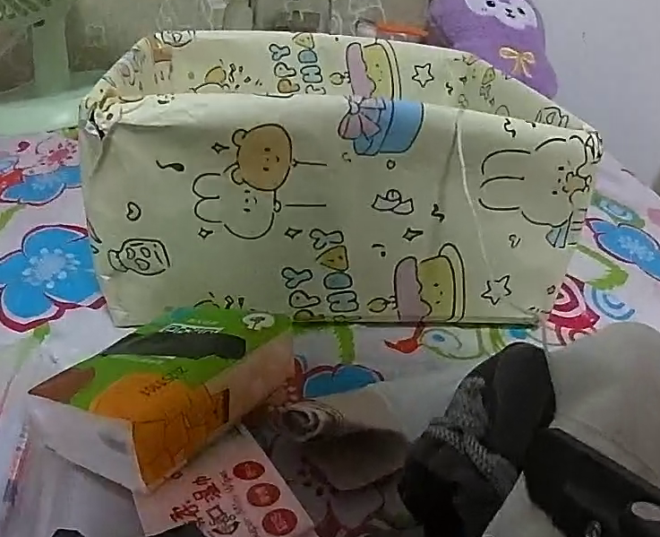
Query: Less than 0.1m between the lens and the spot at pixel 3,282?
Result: no
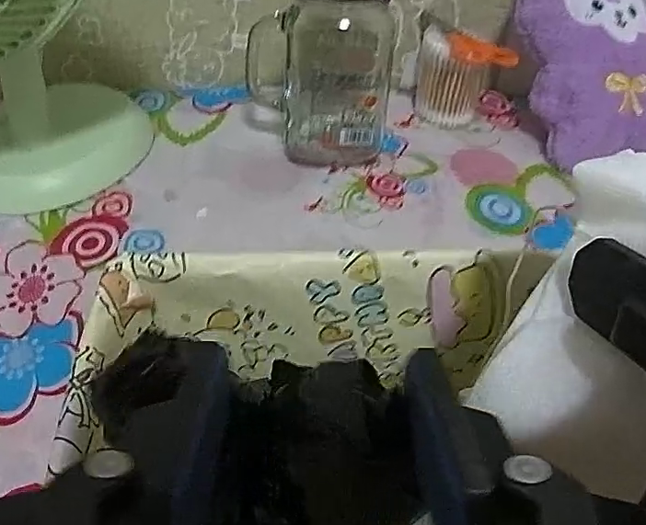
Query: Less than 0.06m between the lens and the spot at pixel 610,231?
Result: no
